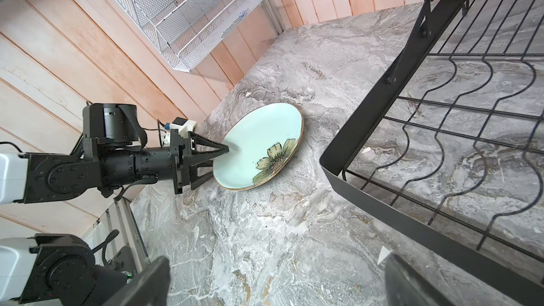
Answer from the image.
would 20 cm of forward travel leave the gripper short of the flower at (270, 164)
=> yes
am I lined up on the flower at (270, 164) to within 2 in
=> no
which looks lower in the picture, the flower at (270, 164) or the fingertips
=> the fingertips
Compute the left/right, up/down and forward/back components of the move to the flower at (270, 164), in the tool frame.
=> left by 0.6 cm, down by 11.8 cm, forward by 26.6 cm
